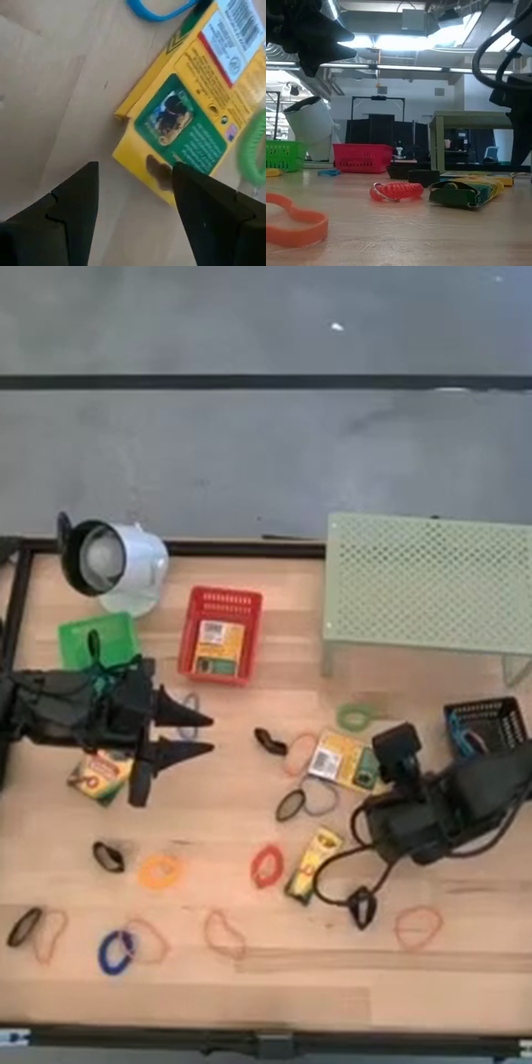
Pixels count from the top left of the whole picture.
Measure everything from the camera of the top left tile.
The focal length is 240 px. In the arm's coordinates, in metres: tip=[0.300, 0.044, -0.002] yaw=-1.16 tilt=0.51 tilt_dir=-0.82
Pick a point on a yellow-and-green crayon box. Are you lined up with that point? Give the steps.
Yellow-and-green crayon box: pixel (199, 111)
Where the gripper would land: (139, 172)
Error right in the image ≈ 0.037 m
Error up in the image ≈ 0.027 m
Image right, in the arm's axes = (cos(yaw), sin(yaw)) = (cos(-1.16), sin(-1.16)) = (0.399, -0.917)
Image up, in the arm's axes = (-sin(yaw), cos(yaw)) = (0.917, 0.399)
Move = error right × image right + error up × image up = 0.037 × (0.399, -0.917) + 0.027 × (0.917, 0.399) = (0.040, -0.023) m
Goal = tip + move = (0.300, 0.044) + (0.040, -0.023) = (0.340, 0.021) m
Length of the move = √(0.040² + (-0.023)²) = 0.046 m
Lined up (within 0.02 m)? 0.046 ≥ 0.02, so no
